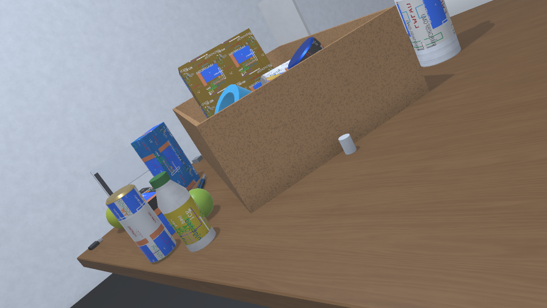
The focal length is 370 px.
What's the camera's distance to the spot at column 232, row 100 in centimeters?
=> about 88.9 centimeters
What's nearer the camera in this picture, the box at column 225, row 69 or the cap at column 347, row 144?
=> the cap
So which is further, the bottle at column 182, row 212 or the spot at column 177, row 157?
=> the spot at column 177, row 157
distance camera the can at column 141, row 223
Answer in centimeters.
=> about 59.9 centimeters
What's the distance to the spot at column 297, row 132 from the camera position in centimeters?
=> about 61.4 centimeters
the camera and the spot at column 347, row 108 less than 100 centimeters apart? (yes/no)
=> yes
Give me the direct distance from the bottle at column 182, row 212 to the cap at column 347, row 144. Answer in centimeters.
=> about 28.8 centimeters
